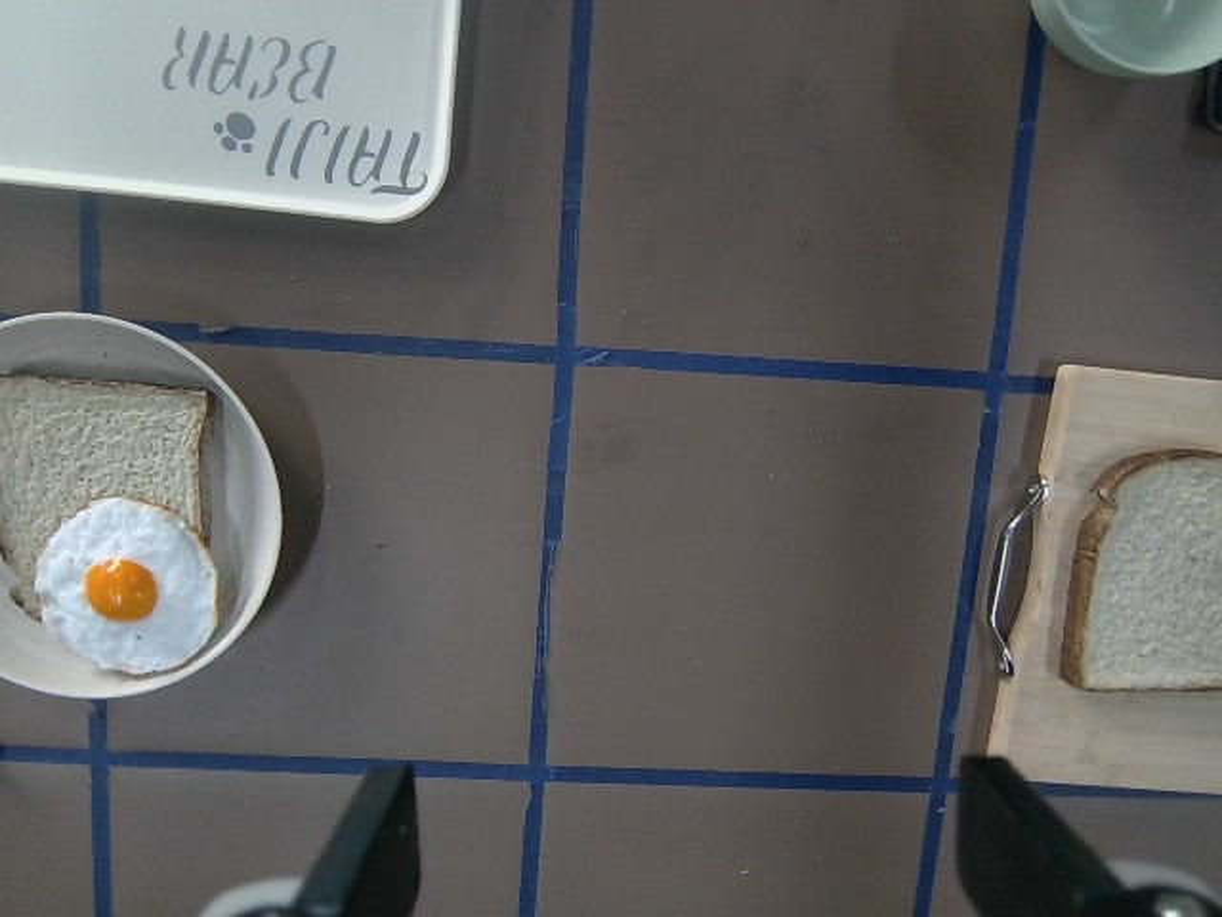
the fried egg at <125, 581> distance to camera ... 44.8 centimeters
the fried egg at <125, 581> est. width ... 9.2 centimeters
